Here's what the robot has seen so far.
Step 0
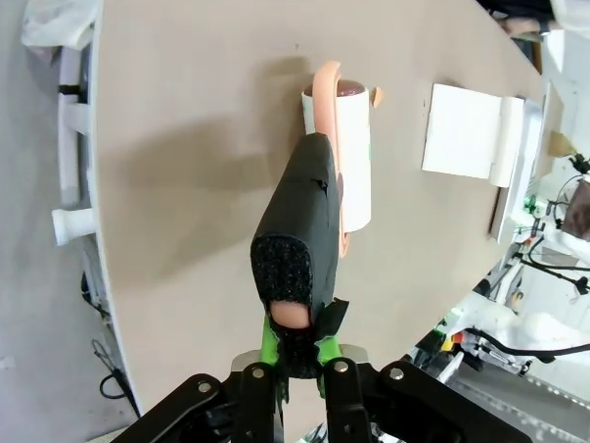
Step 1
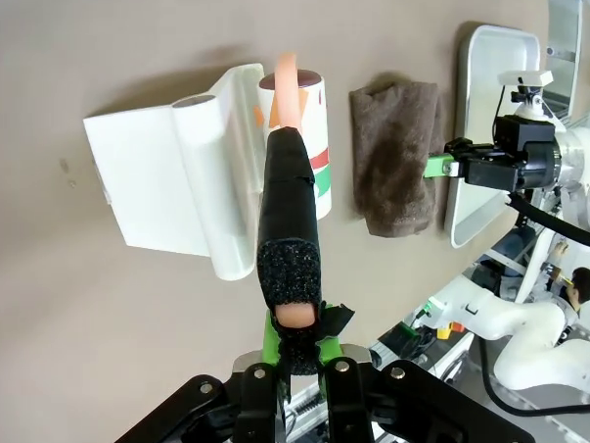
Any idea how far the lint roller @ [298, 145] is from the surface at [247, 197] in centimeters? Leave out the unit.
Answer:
6.9
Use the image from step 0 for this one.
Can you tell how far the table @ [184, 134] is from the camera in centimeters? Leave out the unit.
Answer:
18.7
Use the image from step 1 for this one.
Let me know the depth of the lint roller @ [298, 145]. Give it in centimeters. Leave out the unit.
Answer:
16.3
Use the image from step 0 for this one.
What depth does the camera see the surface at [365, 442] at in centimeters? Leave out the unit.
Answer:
7.3
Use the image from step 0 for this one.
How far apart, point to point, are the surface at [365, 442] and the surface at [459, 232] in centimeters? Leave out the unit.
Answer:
57.7
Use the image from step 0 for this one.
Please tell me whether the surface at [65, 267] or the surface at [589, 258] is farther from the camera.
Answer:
surface at [589, 258]
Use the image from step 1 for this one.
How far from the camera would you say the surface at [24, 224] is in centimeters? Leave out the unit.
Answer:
19.9
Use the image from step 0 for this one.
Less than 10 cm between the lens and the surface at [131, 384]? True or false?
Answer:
False
